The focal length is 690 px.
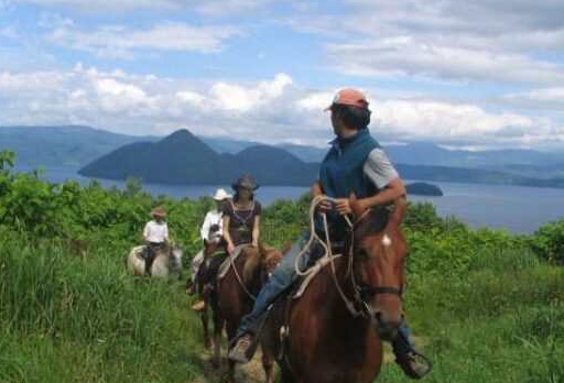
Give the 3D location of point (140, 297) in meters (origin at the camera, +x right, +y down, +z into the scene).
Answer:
(-1.69, 1.27, 8.21)

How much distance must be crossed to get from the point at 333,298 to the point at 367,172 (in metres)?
0.99

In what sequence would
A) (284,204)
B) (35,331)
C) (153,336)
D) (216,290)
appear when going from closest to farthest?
(35,331)
(153,336)
(216,290)
(284,204)

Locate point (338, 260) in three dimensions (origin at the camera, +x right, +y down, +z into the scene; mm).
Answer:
(420, 511, 5139)

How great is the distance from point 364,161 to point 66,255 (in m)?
4.04

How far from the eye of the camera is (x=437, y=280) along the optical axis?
15.3m

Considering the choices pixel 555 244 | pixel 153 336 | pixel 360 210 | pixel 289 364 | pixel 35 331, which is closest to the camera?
pixel 360 210

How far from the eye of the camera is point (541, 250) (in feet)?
56.8

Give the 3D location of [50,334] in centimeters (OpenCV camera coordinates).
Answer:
(-223, 137, 662)

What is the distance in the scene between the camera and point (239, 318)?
375 inches

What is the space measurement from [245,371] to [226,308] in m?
1.15

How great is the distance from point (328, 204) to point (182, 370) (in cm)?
441

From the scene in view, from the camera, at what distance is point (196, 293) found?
44.7ft

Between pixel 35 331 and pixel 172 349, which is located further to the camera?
pixel 172 349

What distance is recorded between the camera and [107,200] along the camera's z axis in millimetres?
17159

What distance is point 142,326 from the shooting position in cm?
787

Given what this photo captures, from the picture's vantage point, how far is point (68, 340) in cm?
665

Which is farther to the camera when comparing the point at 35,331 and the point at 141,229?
the point at 141,229

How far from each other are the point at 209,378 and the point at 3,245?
3587mm

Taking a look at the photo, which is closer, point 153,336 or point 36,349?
point 36,349

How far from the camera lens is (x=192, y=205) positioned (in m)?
22.2

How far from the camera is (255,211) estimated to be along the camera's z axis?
1010 cm

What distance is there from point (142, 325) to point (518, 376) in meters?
4.51
